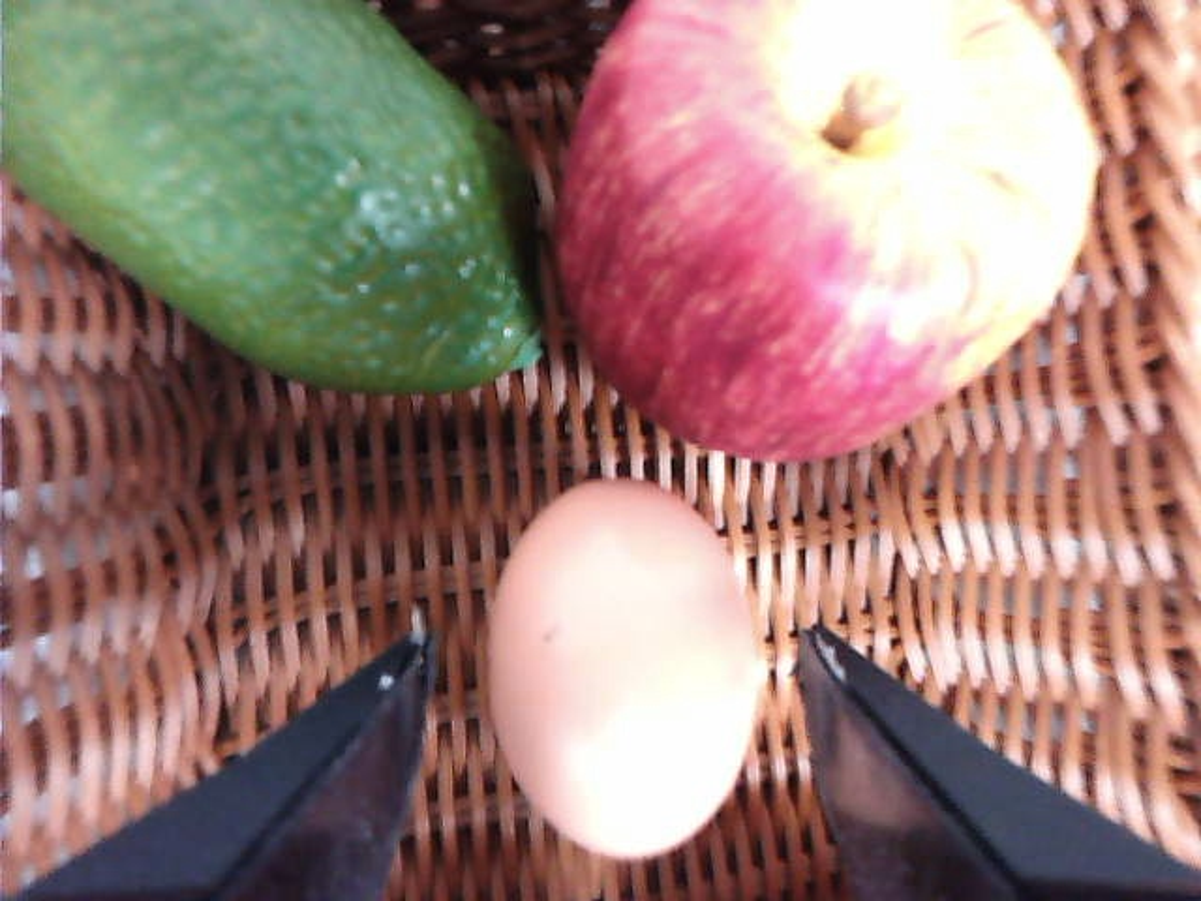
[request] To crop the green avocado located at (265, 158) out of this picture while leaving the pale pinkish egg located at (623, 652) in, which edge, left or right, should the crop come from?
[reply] left
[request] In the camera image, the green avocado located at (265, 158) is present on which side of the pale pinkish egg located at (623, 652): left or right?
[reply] left
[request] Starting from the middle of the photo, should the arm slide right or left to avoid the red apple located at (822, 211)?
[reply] left
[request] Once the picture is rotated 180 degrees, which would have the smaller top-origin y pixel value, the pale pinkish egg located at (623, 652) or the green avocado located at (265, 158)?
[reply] the pale pinkish egg
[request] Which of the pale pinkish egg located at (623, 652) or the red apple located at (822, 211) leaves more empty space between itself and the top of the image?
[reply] the pale pinkish egg
